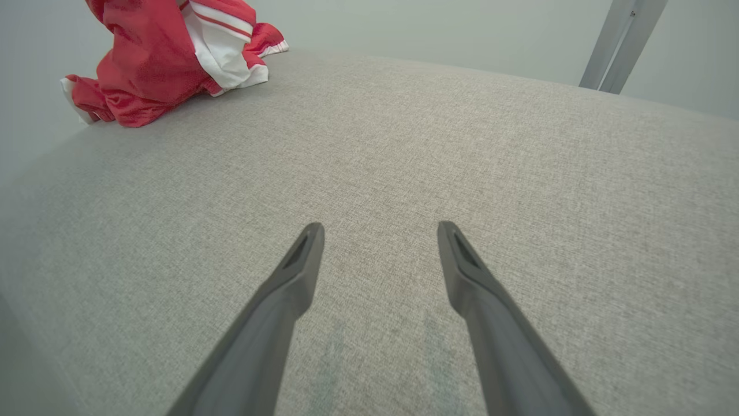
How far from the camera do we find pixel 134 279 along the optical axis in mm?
193

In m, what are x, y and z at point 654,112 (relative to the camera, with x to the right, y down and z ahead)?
(0.266, -0.088, 0.254)

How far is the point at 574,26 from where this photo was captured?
0.499 metres

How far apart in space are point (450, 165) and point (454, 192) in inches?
1.16

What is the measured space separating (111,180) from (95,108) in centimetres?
15.6

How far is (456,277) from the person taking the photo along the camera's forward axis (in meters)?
0.085

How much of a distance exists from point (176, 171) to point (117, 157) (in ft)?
0.319

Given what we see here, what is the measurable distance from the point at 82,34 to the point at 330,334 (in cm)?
84.2

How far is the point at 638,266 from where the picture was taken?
0.151m

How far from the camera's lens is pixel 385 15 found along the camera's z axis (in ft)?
2.176

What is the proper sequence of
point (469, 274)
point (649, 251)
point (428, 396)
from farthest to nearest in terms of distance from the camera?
point (649, 251) → point (428, 396) → point (469, 274)

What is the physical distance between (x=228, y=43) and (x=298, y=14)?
59.6cm

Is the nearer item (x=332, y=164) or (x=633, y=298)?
(x=633, y=298)

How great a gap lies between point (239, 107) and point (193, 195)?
0.453 ft

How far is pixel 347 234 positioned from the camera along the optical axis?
18.7 cm

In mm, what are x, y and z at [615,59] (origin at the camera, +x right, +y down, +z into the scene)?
(450, -268, 498)

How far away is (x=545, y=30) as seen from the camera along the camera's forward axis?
20.65 inches

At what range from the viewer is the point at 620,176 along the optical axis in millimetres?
195

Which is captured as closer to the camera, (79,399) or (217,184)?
(79,399)

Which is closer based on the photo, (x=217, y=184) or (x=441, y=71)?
(x=217, y=184)

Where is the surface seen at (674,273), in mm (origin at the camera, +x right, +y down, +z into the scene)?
(165, 35, 146)

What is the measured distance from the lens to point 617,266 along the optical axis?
15.2 centimetres

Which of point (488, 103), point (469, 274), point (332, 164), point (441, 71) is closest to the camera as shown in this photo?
point (469, 274)
